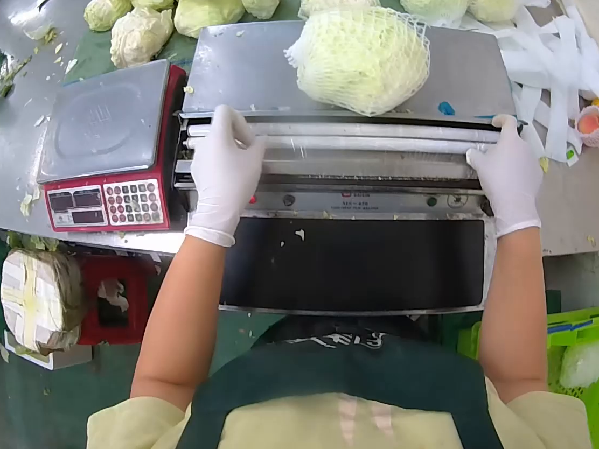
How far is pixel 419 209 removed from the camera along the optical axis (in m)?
0.445

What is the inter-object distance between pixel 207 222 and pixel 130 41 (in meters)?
0.553

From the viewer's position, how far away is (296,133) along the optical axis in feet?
1.344

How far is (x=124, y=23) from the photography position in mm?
575

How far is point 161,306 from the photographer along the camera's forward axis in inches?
12.56

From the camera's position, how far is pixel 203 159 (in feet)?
1.114

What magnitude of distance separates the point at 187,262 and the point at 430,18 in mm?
655

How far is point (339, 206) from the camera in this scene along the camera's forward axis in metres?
0.451

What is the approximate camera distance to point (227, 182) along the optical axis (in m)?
0.330

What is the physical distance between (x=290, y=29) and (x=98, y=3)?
631 millimetres

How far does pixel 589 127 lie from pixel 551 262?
18.11 inches

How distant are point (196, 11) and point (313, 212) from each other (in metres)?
0.512

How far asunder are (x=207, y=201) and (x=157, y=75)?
360 mm

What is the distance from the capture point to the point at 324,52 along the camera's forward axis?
1.077 feet

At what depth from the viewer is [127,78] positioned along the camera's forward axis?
539mm

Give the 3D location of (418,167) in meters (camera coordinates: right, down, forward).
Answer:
(0.150, -0.069, 0.394)

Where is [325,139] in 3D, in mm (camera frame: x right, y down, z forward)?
(33, -108, 412)

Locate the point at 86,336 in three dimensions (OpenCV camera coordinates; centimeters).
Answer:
(-71.3, 39.5, 90.1)
